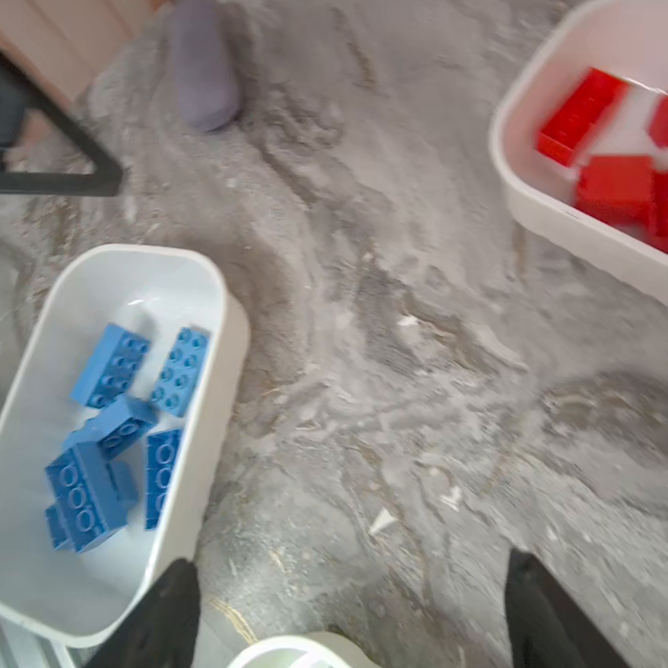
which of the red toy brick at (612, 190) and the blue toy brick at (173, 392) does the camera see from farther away the blue toy brick
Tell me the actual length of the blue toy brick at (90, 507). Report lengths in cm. 6.6 centimeters
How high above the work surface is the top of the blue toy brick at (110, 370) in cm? 3.3 centimeters
